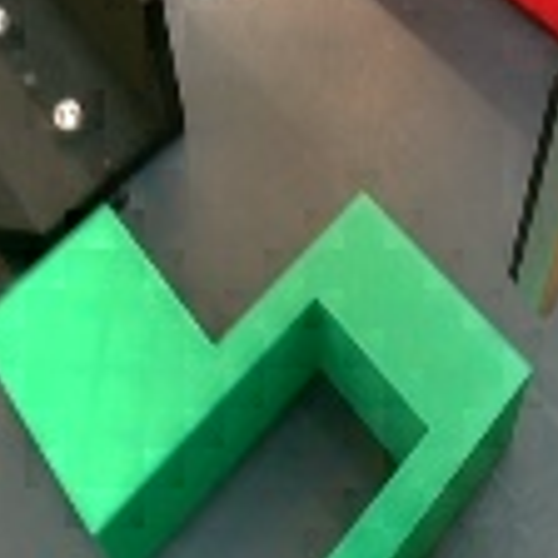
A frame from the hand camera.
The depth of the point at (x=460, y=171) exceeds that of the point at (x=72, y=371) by 6 cm.
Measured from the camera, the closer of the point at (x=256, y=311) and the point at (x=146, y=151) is the point at (x=256, y=311).
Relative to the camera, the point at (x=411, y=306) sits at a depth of 21 cm.
